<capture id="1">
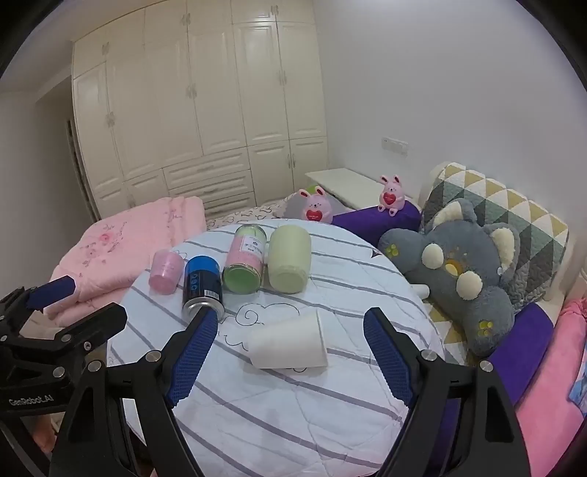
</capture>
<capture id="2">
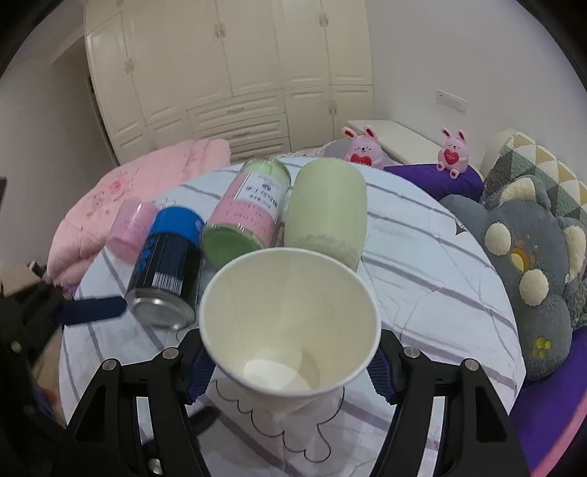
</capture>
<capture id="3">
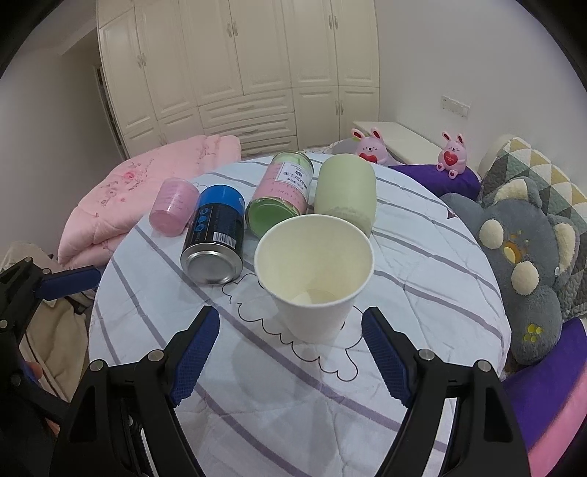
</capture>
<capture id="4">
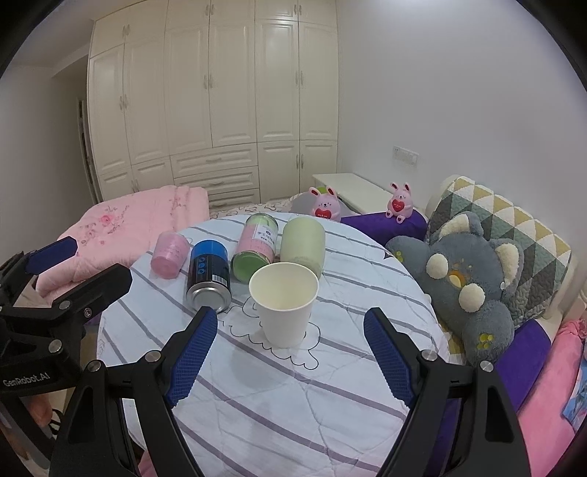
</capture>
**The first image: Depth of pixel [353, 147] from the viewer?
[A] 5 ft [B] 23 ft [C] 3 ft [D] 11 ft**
A

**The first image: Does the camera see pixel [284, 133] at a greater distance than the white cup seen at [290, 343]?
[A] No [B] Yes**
B

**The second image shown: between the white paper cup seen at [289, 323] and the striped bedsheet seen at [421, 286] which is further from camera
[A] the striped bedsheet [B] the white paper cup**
A

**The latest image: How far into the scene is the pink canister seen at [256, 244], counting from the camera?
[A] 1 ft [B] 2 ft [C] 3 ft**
A

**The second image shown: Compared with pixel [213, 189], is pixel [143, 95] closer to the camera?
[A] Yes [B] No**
B

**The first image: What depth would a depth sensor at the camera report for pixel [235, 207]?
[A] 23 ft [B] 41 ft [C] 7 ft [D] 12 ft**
C

